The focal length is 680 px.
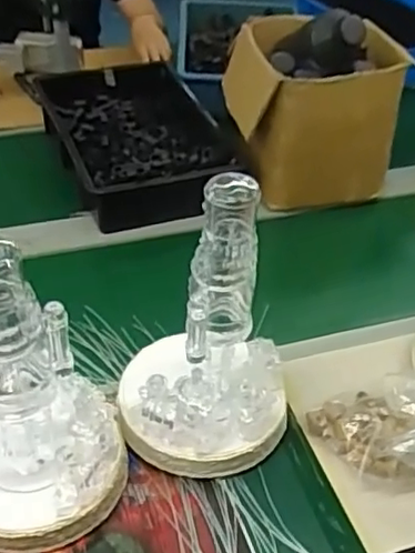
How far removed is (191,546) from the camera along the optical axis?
72.5cm

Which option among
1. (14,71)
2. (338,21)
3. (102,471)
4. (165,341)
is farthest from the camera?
(14,71)

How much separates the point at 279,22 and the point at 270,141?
0.771 ft

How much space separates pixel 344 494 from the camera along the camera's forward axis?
800mm

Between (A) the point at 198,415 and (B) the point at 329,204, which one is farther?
(B) the point at 329,204

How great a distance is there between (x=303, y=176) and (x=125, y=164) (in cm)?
29.8

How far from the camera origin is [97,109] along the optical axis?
139.9cm

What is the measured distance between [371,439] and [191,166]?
1.912 feet

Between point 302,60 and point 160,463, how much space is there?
2.317ft

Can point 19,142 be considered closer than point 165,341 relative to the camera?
No

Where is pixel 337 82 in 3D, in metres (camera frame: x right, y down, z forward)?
(0.197, -0.285, 1.079)

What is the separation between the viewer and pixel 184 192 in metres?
1.145

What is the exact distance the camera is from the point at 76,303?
118.4 cm

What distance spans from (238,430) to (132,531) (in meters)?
0.167

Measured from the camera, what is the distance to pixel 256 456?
0.796 meters

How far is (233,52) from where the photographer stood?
1.318 meters

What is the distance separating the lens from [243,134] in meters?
1.160

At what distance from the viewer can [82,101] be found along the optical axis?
54.99 inches

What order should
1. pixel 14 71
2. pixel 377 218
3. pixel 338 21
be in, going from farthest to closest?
pixel 14 71
pixel 377 218
pixel 338 21

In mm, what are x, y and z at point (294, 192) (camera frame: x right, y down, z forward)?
(152, -141, 1217)

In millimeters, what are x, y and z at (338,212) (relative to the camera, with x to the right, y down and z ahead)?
(244, -114, 1288)

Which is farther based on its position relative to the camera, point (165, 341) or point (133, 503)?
point (165, 341)

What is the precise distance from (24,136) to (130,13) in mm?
505
